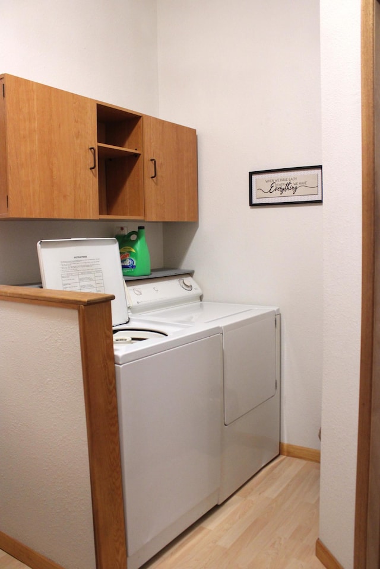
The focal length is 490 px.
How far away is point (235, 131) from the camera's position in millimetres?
2863

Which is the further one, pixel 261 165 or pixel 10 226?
pixel 261 165

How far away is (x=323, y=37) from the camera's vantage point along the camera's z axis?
1691mm

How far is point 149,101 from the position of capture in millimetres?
3102

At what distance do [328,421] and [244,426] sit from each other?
749 mm

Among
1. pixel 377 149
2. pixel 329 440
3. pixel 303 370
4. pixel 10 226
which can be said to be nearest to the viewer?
pixel 377 149

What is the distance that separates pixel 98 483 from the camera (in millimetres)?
1605

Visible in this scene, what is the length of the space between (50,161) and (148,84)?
128cm

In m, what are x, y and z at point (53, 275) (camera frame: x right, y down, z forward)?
(-0.61, -0.04, 2.19)

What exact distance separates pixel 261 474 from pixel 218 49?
2.41 meters

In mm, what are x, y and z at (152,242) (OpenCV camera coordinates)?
(-245, -272, 3191)

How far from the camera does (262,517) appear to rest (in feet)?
7.13

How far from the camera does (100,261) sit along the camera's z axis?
94.7 inches

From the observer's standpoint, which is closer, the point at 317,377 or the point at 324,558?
the point at 324,558

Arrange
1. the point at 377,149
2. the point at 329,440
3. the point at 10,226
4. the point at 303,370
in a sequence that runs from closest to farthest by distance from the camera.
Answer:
the point at 377,149 < the point at 329,440 < the point at 10,226 < the point at 303,370

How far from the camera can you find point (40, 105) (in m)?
2.04

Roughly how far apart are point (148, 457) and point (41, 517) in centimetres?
45

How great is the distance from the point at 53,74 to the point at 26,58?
0.17 meters

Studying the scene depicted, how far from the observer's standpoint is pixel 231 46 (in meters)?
2.83

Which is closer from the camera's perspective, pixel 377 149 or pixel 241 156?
pixel 377 149

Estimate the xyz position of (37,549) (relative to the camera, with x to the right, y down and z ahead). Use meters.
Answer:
(-0.57, 1.00, 1.85)

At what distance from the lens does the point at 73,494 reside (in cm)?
168

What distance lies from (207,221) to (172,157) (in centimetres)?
46
